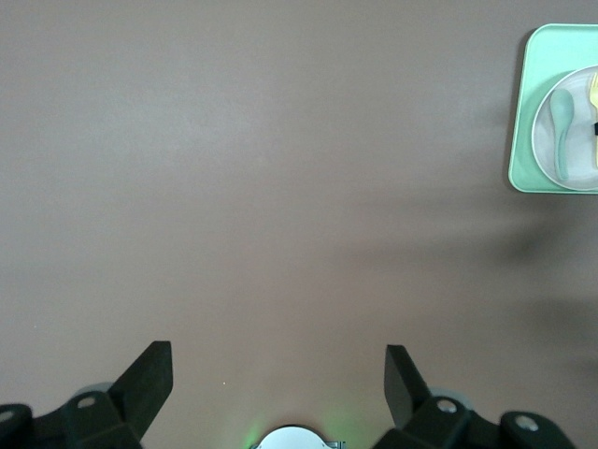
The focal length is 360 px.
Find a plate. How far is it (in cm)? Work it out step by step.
Location: (542, 140)
Endpoints: (564, 77), (564, 187)
Span in the image = 187 - 77 = 110 px
Actual span ≈ 18.1 cm
Distance from the camera = focal length · actual span / span in the image = 360 · 18.1 / 110 = 59.2 cm
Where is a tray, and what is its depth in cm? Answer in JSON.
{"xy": [521, 112], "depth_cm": 60.4}
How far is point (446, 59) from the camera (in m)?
0.589
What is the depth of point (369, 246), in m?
0.650
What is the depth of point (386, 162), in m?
0.622
